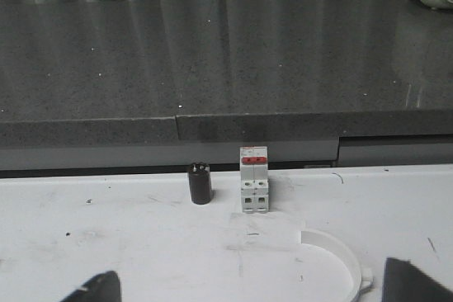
Is the dark cylinder near 199,179 small enough across to fit a 1 cm opening?
Options: No | Yes
No
Need depth of the dark cylinder near 199,179 from the camera.
Options: 52 cm | 12 cm | 25 cm | 108 cm
52 cm
What would the dark cylinder near 199,179 measure tip to tip?
Options: 6 cm | 3 cm | 1 cm | 2 cm
6 cm
